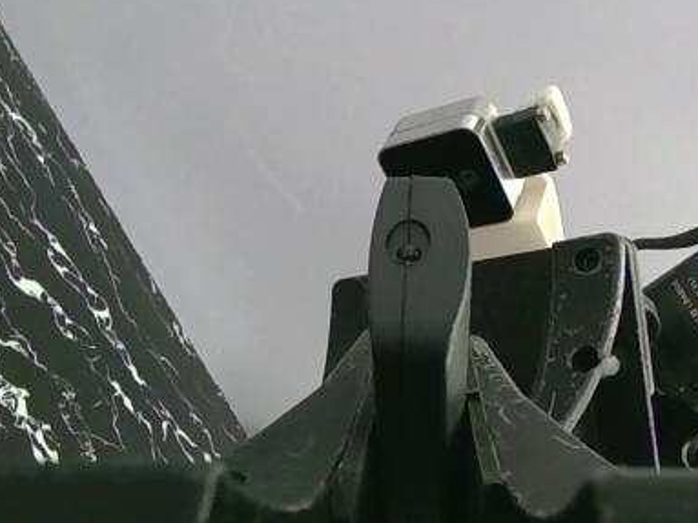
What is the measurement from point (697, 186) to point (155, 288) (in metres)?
0.557

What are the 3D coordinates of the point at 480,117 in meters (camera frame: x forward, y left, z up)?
(0.245, -0.046, 0.050)

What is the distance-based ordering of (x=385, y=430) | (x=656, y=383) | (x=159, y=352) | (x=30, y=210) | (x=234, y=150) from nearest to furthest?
(x=385, y=430) → (x=656, y=383) → (x=30, y=210) → (x=159, y=352) → (x=234, y=150)

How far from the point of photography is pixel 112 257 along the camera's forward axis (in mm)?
654

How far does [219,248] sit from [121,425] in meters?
0.260

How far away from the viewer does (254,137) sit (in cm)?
73.9

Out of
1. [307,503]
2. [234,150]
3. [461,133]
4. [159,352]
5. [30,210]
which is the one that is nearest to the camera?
[307,503]

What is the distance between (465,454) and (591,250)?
0.428 ft

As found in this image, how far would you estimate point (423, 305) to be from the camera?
9.0 cm

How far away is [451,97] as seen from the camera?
0.713 metres

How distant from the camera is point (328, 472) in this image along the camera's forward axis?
0.079 metres

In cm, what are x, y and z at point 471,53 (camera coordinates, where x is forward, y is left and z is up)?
(70.1, -12.2, 20.8)

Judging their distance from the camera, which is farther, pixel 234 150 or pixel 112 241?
pixel 234 150

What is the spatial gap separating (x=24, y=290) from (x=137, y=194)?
25.5 cm

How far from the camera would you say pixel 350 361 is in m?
0.126

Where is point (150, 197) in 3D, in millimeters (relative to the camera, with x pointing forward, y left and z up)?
(759, 203, 66)

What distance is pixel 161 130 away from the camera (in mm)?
744

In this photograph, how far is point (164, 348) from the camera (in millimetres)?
664

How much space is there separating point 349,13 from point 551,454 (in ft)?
2.223

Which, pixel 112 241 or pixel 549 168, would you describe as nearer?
pixel 549 168

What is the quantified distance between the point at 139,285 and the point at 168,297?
101 millimetres

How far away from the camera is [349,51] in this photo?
71.2cm

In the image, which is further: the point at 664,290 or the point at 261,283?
the point at 261,283
